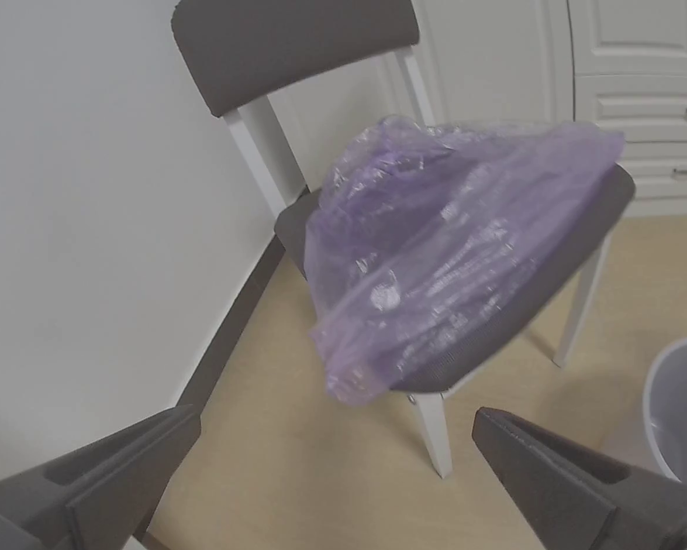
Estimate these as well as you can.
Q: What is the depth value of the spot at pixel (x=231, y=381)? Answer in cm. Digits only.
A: 81.0
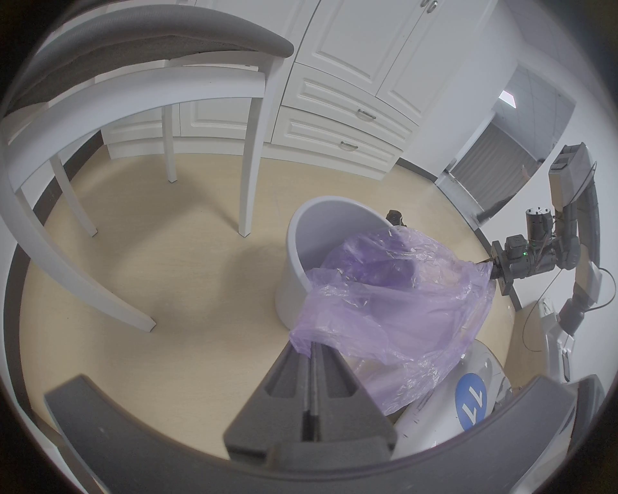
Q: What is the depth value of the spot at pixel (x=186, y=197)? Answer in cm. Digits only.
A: 45.9
